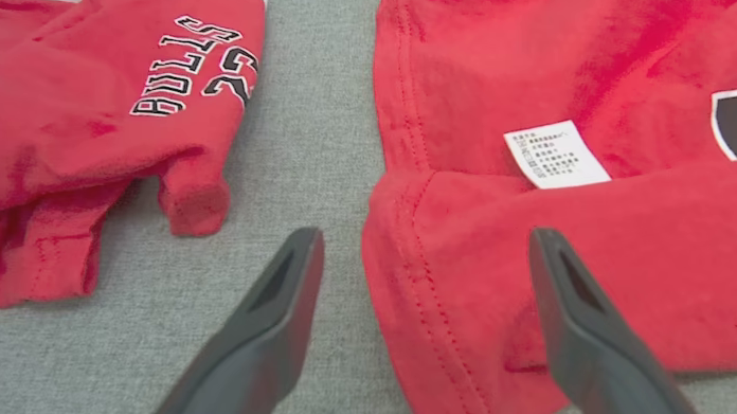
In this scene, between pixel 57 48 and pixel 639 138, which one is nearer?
pixel 639 138

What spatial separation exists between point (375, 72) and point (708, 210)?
0.14 m

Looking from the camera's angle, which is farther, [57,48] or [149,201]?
[57,48]

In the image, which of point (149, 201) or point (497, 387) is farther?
point (149, 201)

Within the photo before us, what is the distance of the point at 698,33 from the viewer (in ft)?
0.68

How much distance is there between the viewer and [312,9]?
0.28 meters

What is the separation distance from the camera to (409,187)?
0.16 meters

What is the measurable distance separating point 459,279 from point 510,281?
15 millimetres

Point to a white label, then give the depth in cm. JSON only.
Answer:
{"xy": [557, 154], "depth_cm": 17.3}

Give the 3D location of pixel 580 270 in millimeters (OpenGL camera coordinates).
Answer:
(37, -11, -86)

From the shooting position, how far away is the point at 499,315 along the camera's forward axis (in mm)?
135

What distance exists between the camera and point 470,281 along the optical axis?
0.14 m

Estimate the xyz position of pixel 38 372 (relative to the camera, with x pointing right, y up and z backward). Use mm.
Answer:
(-111, -56, -179)

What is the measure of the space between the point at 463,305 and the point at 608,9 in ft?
0.46

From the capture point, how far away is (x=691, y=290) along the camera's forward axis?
132mm

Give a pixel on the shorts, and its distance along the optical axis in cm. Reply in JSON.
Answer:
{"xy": [19, 126], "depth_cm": 17.7}

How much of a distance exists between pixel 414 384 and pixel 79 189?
14.2cm

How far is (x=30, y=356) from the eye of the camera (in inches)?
7.19

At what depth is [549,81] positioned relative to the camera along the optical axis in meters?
0.19
